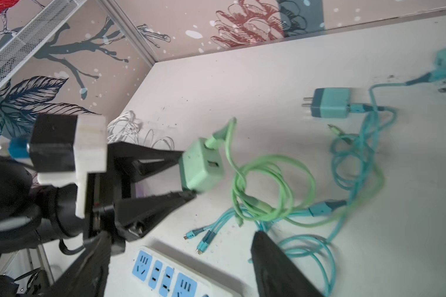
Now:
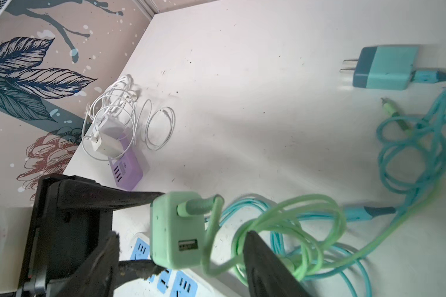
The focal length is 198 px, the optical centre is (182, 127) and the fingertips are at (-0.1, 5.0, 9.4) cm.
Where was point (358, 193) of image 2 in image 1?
[321, 195]
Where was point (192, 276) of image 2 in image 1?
[192, 276]
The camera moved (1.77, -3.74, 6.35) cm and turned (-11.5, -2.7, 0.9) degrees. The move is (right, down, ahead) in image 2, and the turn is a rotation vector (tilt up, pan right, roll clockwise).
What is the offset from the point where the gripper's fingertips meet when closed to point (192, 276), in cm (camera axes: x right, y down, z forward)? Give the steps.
Same point in image 1: (192, 276)
Lens distortion: small
Without the rotation = (192, 276) rotated by (11.5, 2.7, -0.9) degrees = (202, 221)
Disparity in y = 221 - 276 = -55 px
Pixels from centre = 221 - 127 = 94 px
Depth = (focal length * move down - pixels from centre * move ahead) / disparity = (198 * (-3.74) - 94 * 6.35) / (-55) = (-740.52 - 596.9) / (-55) = -1337.42 / (-55) = 24.3 cm
Right of the camera ≈ 1.2 cm
Down from the camera ≈ 17.2 cm
From the fingertips = (right, down, depth) - fingertips = (1.2, 17.2, 24.3) - (-0.1, 5.0, 9.4) = (1.3, 12.2, 14.9) cm
Between the fingers? no
